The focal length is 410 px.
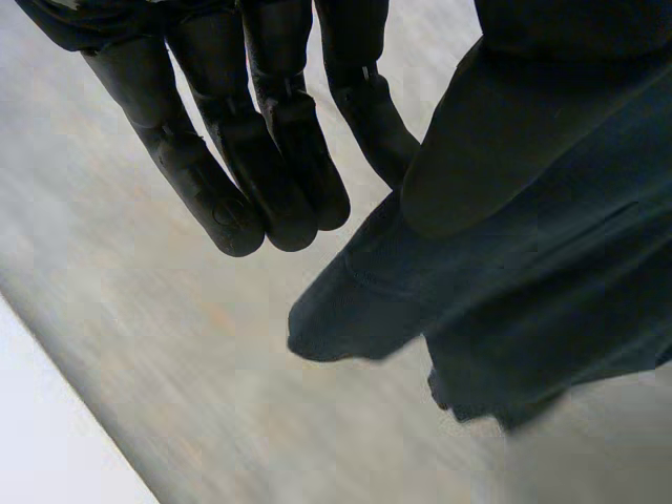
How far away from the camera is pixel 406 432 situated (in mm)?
539

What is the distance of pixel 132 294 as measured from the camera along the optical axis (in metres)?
0.616

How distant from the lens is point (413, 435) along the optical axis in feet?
1.760

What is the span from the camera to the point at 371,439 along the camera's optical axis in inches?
21.41

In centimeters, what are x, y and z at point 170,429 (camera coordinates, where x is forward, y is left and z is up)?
(57.9, 23.5, -24.7)

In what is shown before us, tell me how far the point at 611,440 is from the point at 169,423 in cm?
58.3

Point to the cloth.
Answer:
[525,273]

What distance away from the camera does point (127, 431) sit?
0.582 m

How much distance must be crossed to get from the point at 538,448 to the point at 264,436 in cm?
35.5

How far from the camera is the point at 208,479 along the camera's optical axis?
56.2cm

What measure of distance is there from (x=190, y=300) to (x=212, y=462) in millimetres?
228

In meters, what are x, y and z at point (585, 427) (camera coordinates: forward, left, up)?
(0.511, -0.311, -0.216)

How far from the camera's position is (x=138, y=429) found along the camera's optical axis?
582mm

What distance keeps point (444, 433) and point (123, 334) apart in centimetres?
47.5

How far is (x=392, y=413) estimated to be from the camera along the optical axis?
545mm
